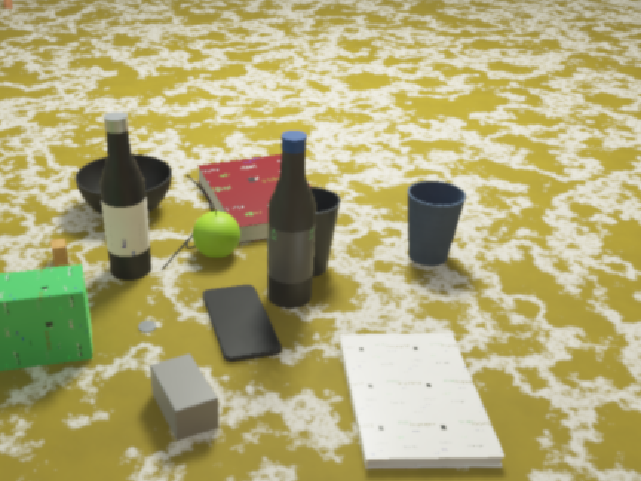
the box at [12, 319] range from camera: 79.0 centimetres.
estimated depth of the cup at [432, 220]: 102.4 centimetres.
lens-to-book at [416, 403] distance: 80.1 centimetres.
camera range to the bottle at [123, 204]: 93.8 centimetres.
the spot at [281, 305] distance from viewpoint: 96.0 centimetres.
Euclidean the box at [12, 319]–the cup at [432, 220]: 56.3 centimetres.
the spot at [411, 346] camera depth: 88.5 centimetres.
